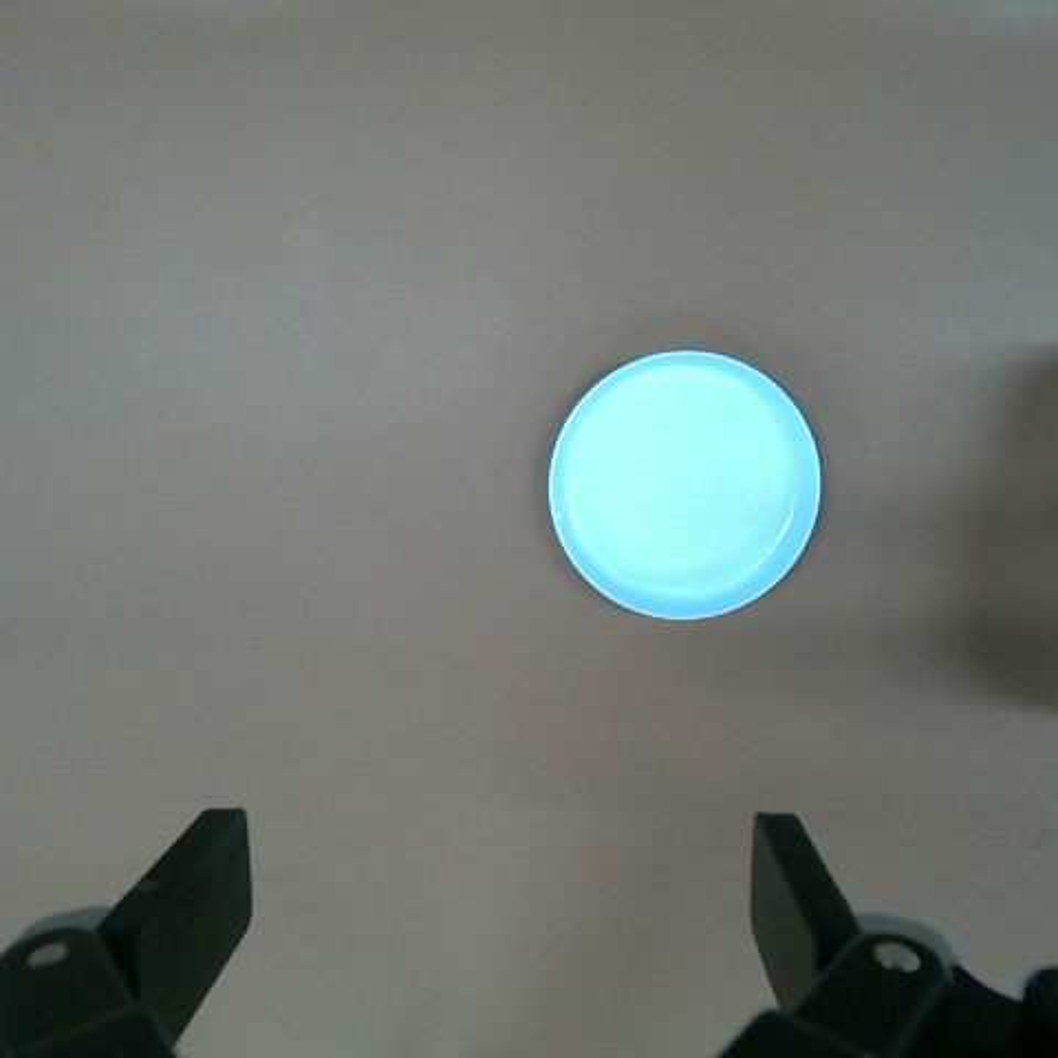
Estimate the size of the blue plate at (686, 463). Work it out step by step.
Physical size ≈ 18.6 cm
Edges: (549, 484), (821, 484)
Size in pixels = 821 − 549 = 272 px
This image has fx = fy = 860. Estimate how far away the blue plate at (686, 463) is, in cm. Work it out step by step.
Distance = focal length × physical size / size in pixels = 860 × 18.6 / 272 = 58.8 cm
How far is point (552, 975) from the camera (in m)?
0.67
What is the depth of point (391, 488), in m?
0.62
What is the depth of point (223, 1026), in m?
0.70
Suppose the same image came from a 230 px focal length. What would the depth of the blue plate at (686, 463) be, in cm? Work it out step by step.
Distance = focal length × physical size / size in pixels = 230 × 18.6 / 272 = 15.7 cm
